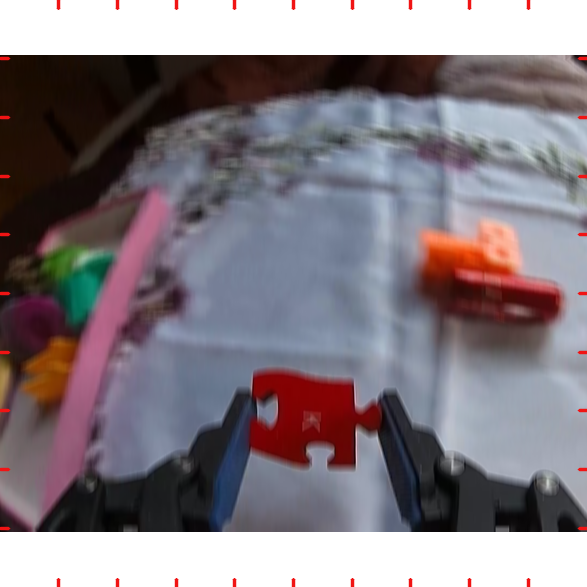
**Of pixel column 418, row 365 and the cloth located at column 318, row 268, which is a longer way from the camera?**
The cloth located at column 318, row 268

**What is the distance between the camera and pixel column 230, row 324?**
About 8.1 inches

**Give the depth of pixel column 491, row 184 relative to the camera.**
About 9.0 inches

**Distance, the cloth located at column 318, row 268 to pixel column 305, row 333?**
About 1.9 inches

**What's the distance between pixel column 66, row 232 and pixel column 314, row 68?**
About 19.9 inches

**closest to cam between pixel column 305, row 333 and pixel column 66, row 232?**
Pixel column 305, row 333

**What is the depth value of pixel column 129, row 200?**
About 11.7 inches

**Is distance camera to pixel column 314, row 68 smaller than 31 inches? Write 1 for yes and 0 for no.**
1

